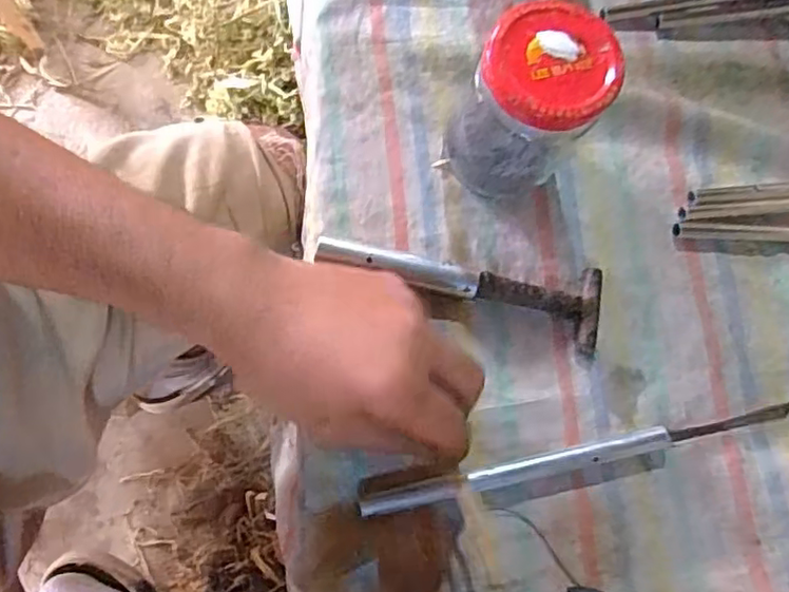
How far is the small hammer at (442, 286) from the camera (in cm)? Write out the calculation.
Opposite edges: (314, 260), (602, 295)
Real size across the view ≈ 16.0 cm
Apparent size = √((602 - 314)² + (295 - 260)²) = 290 px
Focal length ≈ 650 px
Distance from the camera = focal length · real size / apparent size = 650 · 16.0 / 290 = 35.9 cm
